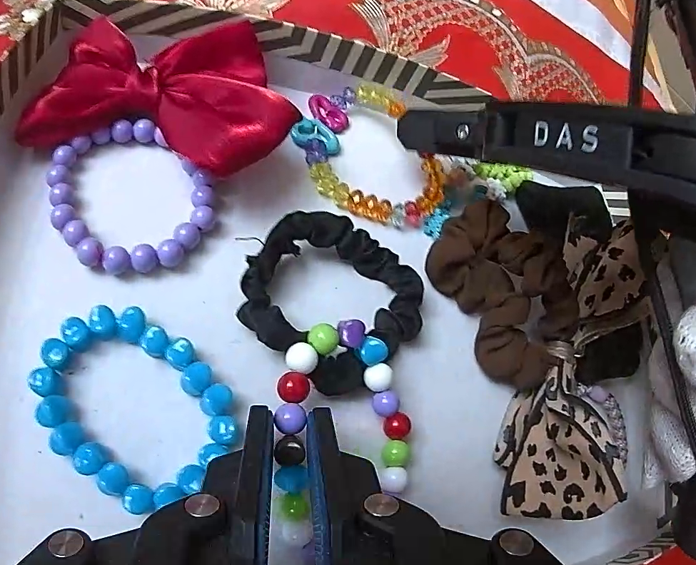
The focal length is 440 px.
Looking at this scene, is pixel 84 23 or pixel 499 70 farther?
pixel 499 70

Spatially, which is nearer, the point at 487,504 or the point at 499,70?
the point at 487,504

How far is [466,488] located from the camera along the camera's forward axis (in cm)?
15.0

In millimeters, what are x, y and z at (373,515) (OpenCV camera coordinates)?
(6, 44, 75)

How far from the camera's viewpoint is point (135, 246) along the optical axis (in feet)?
0.432

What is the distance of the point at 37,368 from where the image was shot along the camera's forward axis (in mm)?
109

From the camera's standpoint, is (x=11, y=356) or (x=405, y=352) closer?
(x=11, y=356)

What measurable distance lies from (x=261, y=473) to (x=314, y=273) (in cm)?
8.7

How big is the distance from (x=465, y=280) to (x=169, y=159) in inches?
4.94

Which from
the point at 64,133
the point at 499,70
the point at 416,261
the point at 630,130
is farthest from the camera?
the point at 499,70

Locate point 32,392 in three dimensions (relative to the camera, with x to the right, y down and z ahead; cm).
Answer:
(-9.5, 3.2, 10.5)

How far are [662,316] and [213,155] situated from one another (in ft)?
0.500

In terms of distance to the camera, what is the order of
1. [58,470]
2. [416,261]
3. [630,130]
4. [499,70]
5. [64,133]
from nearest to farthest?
[630,130] → [58,470] → [64,133] → [416,261] → [499,70]

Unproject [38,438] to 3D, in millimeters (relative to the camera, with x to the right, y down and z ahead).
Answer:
(-91, 45, 101)

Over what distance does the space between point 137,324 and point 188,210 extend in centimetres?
5.0

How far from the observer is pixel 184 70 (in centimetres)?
15.3

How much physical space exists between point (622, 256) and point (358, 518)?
156 mm

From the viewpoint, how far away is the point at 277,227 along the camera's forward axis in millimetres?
152

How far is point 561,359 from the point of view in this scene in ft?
0.546

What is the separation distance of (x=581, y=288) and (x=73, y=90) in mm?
224

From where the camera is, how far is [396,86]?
0.664 ft

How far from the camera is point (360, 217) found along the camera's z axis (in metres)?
0.181

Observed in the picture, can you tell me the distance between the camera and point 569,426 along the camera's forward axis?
0.140m
